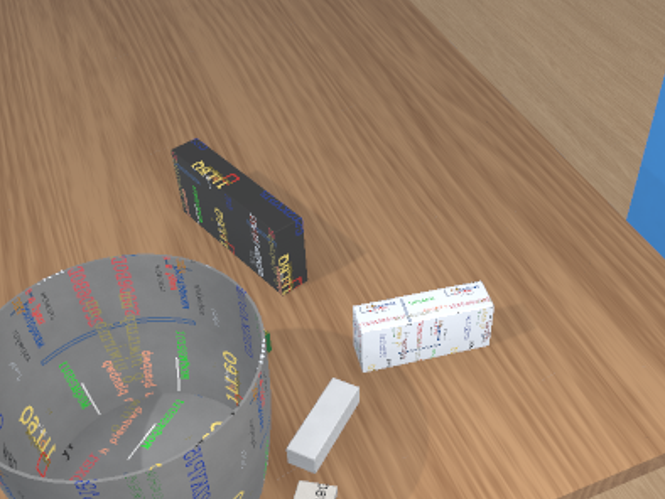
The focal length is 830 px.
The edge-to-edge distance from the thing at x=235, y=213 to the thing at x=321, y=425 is 6 in.
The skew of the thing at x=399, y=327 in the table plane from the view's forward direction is 79 deg.
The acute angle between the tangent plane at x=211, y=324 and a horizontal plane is 86 deg.
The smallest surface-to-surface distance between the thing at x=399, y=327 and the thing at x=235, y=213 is 4 in.
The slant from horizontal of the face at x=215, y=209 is 90 deg.
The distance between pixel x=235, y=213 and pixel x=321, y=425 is 11 in.
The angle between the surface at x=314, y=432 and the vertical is 90 deg.
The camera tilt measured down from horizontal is 42 deg.
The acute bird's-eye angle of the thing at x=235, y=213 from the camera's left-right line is 50 deg.
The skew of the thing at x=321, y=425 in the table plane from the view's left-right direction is 62 deg.
